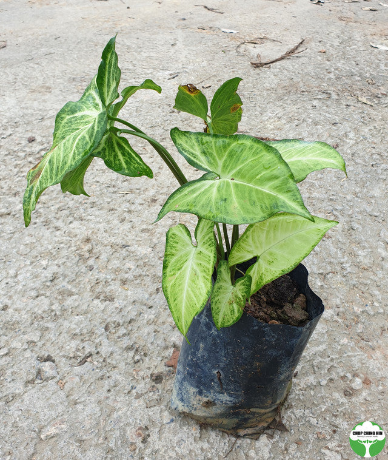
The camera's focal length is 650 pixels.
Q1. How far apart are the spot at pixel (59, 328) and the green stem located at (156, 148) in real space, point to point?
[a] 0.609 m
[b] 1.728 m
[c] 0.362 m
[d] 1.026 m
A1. c

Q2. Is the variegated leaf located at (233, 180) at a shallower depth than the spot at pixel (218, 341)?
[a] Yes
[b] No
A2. a

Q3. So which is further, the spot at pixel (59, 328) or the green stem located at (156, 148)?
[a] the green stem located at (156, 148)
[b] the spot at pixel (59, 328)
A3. b

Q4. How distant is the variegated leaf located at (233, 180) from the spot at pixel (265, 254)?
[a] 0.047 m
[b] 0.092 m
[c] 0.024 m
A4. b

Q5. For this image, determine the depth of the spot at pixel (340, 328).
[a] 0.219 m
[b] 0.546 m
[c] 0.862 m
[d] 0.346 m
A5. c

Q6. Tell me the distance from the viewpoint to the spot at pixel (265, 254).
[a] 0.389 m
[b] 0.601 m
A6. b

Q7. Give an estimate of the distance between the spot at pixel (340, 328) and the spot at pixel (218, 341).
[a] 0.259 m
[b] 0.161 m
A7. a

